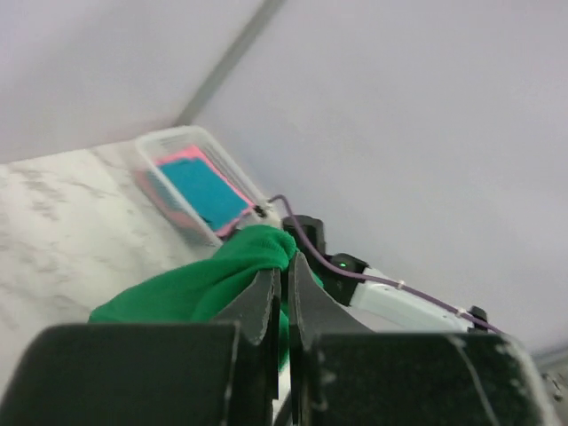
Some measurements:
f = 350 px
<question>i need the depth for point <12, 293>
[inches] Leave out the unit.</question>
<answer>20</answer>
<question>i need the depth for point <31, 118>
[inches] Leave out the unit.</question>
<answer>22</answer>
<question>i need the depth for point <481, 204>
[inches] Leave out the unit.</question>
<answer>30</answer>
